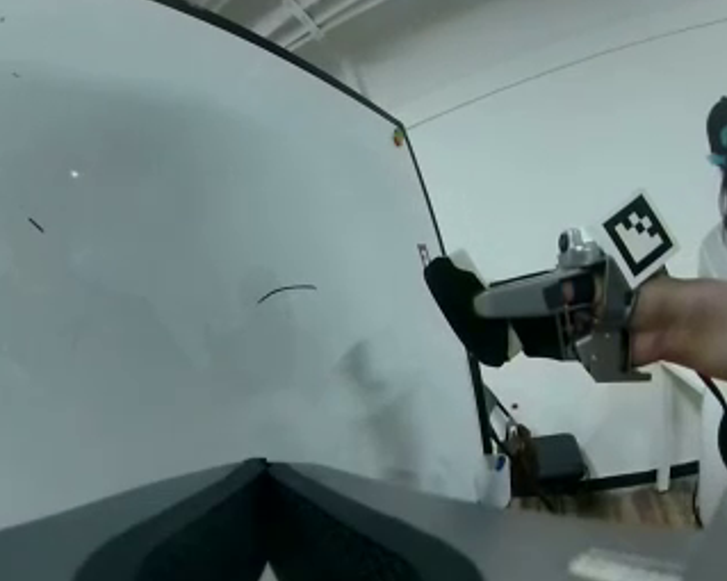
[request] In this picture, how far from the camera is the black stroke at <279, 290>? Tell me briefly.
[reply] About 31.4 centimeters.
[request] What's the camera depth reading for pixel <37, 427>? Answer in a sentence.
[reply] I'd say 11.9 centimeters.
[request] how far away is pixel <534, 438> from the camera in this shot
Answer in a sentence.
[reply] It's about 167.8 centimeters away.
